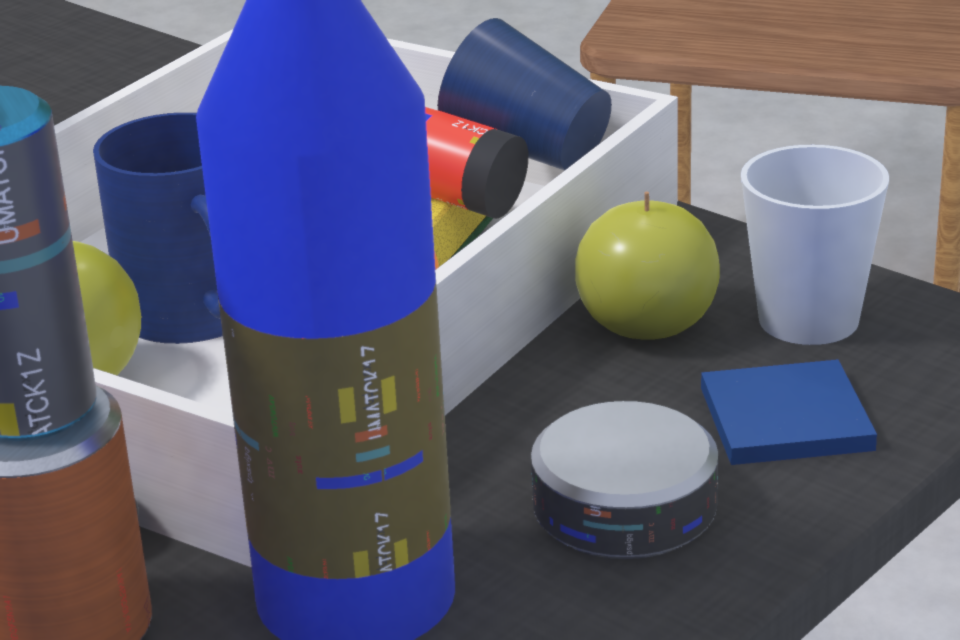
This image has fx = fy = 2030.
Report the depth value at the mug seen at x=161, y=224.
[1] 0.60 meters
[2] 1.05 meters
[2] 1.05 meters

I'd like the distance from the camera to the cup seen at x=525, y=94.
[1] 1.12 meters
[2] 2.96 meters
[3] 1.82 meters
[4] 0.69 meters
[1] 1.12 meters

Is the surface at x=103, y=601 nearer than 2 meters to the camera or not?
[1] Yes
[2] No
[1] Yes

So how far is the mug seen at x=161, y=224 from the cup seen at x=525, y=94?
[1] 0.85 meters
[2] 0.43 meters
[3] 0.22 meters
[3] 0.22 meters

